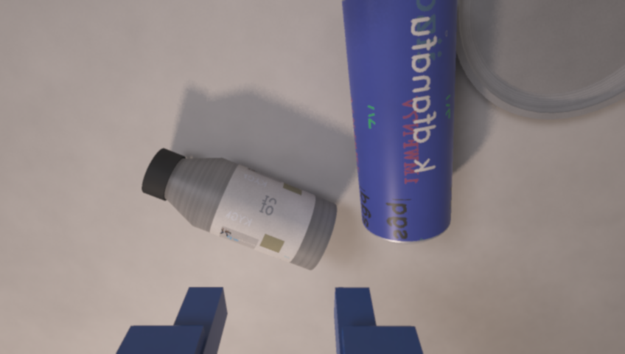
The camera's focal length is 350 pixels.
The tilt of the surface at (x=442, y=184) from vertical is 51°.
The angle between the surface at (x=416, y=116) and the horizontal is 6°.
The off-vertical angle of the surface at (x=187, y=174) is 37°.
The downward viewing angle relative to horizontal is 66°.
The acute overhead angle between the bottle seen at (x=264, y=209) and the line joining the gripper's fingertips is 23°.
